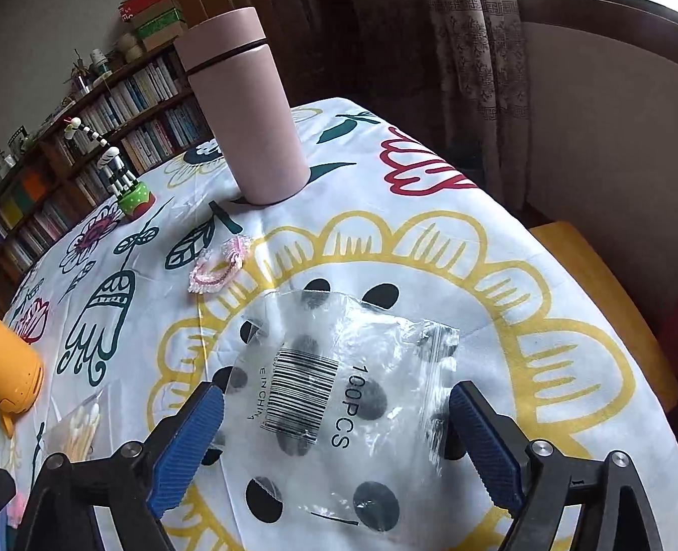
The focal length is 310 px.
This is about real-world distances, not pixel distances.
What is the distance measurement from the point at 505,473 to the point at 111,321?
0.884 ft

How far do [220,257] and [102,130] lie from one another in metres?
1.472

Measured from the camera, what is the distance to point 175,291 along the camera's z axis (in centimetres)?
20.2

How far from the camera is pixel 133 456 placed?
0.198ft

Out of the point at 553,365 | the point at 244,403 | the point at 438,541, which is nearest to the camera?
the point at 438,541

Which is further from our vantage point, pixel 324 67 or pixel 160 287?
pixel 324 67

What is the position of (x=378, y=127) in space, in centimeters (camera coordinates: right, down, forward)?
(4.2, -16.2, 30.9)

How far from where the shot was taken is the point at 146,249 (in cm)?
25.5

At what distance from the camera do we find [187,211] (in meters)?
0.282

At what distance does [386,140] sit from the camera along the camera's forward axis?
0.917 ft

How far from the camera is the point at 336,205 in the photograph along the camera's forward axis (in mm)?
219

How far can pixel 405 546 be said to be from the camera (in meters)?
0.076

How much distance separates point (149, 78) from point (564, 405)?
158.4 cm

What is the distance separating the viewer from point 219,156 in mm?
370

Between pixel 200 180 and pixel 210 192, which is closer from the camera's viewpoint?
pixel 210 192

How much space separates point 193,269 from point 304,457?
0.161 m

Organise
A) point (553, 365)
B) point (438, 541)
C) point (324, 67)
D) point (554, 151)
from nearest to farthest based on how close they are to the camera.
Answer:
point (438, 541) → point (553, 365) → point (554, 151) → point (324, 67)

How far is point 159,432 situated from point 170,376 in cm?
8.9

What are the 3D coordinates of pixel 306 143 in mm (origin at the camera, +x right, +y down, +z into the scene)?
(-35, -146, 318)

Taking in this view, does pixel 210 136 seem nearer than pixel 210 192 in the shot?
No

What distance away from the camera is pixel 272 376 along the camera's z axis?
0.138 metres

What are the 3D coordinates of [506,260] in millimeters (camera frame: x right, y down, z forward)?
(91, -10, 151)

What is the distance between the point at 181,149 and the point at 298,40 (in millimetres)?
792
